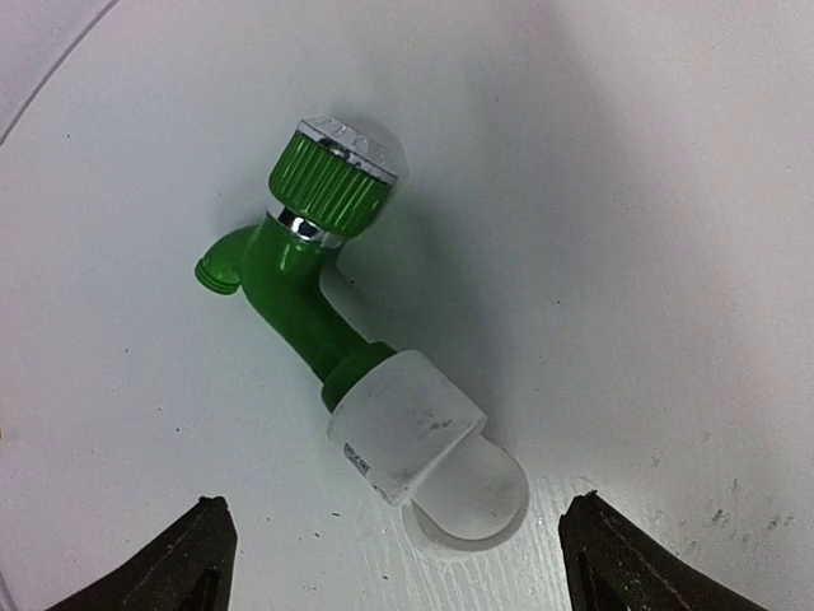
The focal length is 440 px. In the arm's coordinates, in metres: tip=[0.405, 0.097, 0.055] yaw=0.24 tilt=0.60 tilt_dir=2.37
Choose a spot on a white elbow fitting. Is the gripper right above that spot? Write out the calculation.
White elbow fitting: at (426, 451)
Spot straight below the gripper: (425, 502)
Error right in the picture ≈ 0.000 m
Error up in the picture ≈ 0.014 m
Picture right, in the arm's axes = (cos(yaw), sin(yaw)) = (cos(0.24), sin(0.24)) = (0.971, 0.238)
Picture up, in the arm's axes = (-sin(yaw), cos(yaw)) = (-0.238, 0.971)
Move = error right × picture right + error up × picture up = 0.000 × (0.971, 0.238) + 0.014 × (-0.238, 0.971) = (-0.003, 0.014) m
Target = tip + move = (0.405, 0.097) + (-0.003, 0.014) = (0.402, 0.111) m
Distance to move = √((-0.003)² + 0.014²) = 0.014 m
Lined up (within 0.02 m)? 0.014 < 0.02, so yes
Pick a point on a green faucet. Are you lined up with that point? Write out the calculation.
Green faucet: at (299, 248)
Spot straight below the gripper: (425, 502)
Error right in the picture ≈ -0.046 m
Error up in the picture ≈ 0.071 m
Picture right, in the arm's axes = (cos(yaw), sin(yaw)) = (cos(0.24), sin(0.24)) = (0.971, 0.238)
Picture up, in the arm's axes = (-sin(yaw), cos(yaw)) = (-0.238, 0.971)
Move = error right × picture right + error up × picture up = -0.046 × (0.971, 0.238) + 0.071 × (-0.238, 0.971) = (-0.062, 0.058) m
Target = tip + move = (0.405, 0.097) + (-0.062, 0.058) = (0.343, 0.155) m
Distance to move = √((-0.062)² + 0.058²) = 0.085 m
Lined up (within 0.02 m)? 0.085 ≥ 0.02, so no
